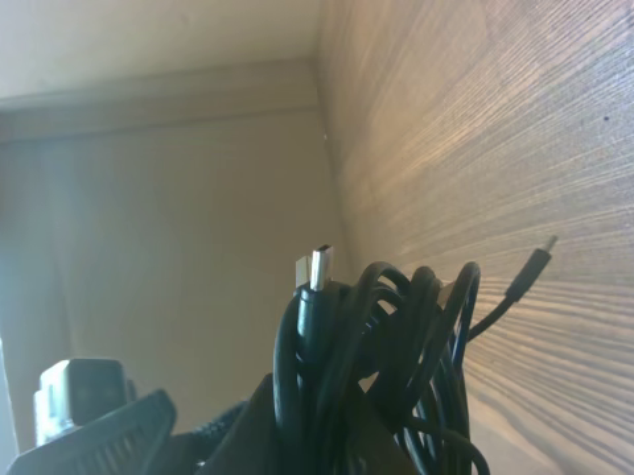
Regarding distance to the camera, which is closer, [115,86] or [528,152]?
[528,152]

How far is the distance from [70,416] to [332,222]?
70.4 centimetres

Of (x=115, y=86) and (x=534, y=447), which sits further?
(x=115, y=86)

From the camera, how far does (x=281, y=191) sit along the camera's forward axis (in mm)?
907

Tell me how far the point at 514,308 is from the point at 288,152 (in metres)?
0.657

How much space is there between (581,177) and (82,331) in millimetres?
930

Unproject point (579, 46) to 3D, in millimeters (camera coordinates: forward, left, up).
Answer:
(234, -144, 105)

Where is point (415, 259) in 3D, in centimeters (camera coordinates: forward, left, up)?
(53.4, -12.2, -2.7)

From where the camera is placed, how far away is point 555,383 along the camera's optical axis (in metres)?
0.307

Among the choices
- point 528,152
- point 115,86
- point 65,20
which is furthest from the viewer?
point 115,86

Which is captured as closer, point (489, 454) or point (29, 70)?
point (489, 454)

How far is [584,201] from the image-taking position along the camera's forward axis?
0.823ft

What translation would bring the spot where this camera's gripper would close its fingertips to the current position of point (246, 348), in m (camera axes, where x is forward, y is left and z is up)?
(0.791, 0.145, -0.196)

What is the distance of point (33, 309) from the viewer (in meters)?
0.882

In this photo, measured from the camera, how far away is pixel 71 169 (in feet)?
2.940

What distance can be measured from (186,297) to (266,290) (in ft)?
0.542

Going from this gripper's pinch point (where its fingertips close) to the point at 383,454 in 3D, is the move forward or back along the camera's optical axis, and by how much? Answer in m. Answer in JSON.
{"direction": "back", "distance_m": 0.035}

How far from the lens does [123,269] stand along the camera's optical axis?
0.887 metres

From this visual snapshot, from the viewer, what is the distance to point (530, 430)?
13.74 inches

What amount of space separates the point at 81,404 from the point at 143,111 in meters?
0.790

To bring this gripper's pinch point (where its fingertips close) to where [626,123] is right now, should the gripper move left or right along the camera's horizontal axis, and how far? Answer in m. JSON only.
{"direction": "right", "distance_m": 0.156}

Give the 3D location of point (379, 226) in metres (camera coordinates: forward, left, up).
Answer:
(0.662, -0.096, 0.017)

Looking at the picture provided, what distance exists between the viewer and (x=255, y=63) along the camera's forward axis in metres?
0.914

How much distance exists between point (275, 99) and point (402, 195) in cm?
48.9

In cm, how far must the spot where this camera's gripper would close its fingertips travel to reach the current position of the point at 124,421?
11.7

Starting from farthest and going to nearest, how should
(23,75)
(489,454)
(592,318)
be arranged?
(23,75) → (489,454) → (592,318)

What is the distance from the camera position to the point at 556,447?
0.318m
